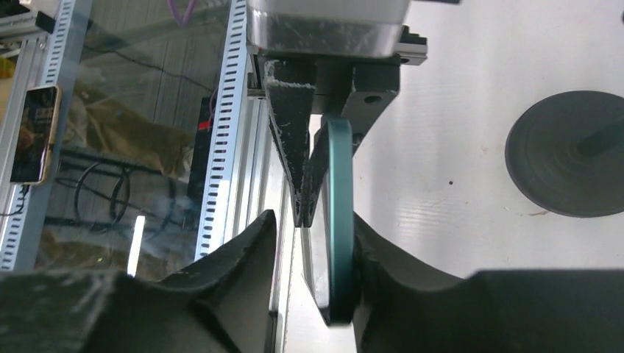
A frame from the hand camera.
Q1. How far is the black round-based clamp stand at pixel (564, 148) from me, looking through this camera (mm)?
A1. 269 mm.

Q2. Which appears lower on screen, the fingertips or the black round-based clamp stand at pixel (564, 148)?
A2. The fingertips.

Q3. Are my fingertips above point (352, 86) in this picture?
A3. No.

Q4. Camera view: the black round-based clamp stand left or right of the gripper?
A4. Right.

